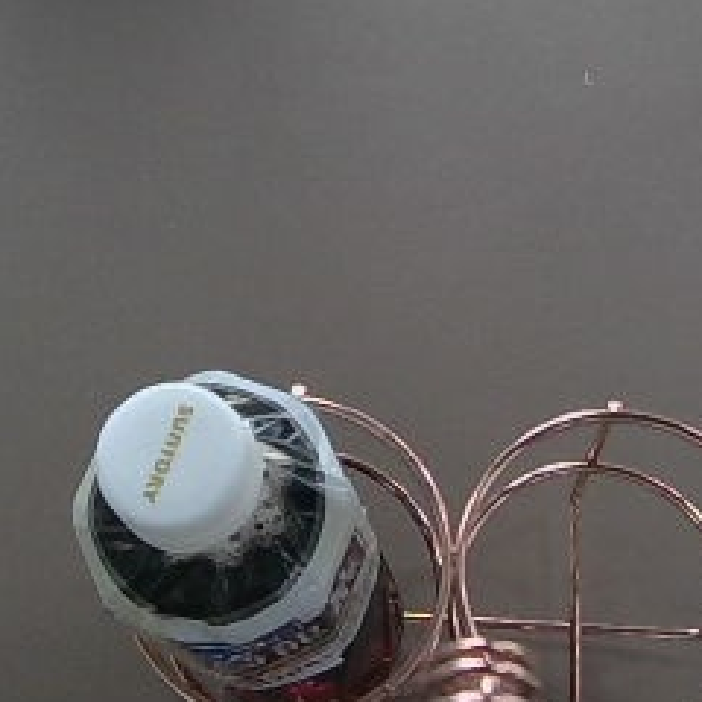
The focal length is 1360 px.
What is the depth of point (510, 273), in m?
0.513
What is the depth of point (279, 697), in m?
0.357
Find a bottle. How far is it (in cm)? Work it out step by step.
Pixel: (220, 519)
Endpoints: (112, 612), (353, 492)
Apparent span = √((353 − 112)² + (612 − 492)²) = 269 px
Physical span ≈ 5.8 cm
Depth = focal length × physical span ÷ apparent span = 1360 × 5.8 ÷ 269 = 29.3 cm
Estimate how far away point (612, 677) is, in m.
0.462
